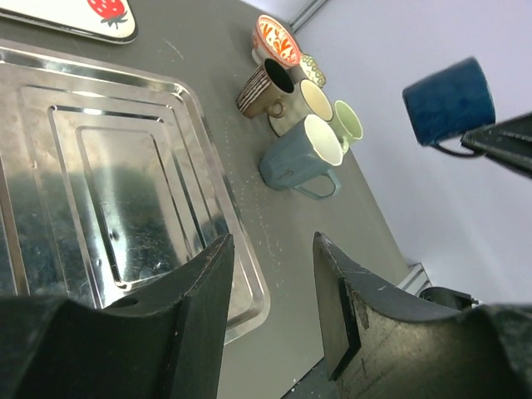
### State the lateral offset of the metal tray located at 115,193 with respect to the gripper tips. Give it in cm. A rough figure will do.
Left: 16 cm.

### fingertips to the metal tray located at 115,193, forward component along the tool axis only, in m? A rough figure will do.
0.14 m.

